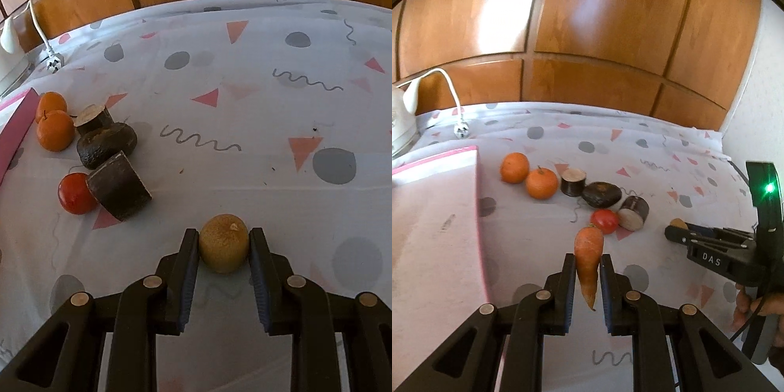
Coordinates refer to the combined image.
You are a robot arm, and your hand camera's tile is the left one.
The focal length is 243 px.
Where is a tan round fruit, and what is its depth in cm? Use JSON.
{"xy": [224, 242], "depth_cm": 10.7}
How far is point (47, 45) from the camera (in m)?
0.291
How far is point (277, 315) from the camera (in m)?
0.066
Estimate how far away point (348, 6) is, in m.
0.286
